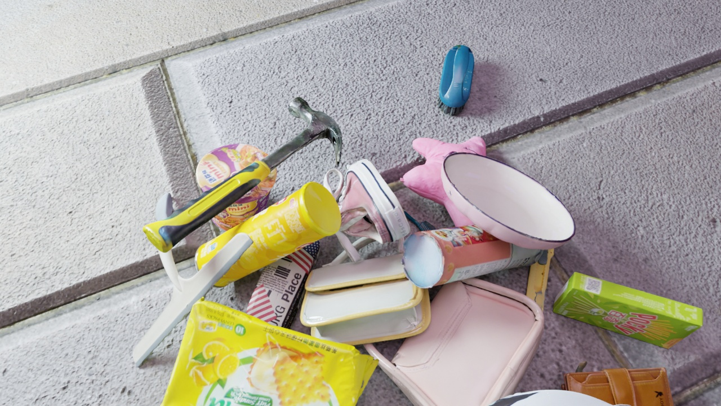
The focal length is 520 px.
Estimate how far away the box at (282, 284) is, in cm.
73.7
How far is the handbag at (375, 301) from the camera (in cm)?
70.3
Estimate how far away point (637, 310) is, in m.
0.664
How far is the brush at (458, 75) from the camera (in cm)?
91.5
